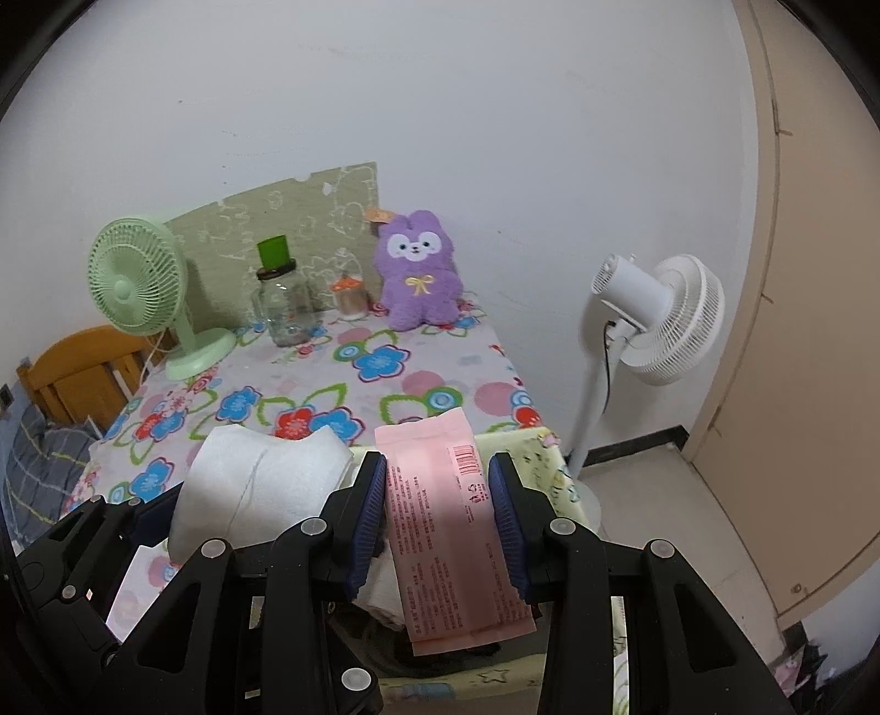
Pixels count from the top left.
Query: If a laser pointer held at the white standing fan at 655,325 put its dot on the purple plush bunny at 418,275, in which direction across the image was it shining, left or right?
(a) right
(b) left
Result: (b) left
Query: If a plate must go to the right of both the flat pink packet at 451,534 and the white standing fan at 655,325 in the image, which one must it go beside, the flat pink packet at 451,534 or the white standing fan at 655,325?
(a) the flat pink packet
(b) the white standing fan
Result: (b) the white standing fan
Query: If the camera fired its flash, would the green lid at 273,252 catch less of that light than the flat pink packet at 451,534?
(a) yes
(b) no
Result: (a) yes
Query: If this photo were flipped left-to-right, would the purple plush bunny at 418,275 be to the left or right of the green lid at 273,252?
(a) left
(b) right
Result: (a) left
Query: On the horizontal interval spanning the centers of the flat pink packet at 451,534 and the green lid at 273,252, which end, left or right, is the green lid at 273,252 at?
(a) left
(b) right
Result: (a) left
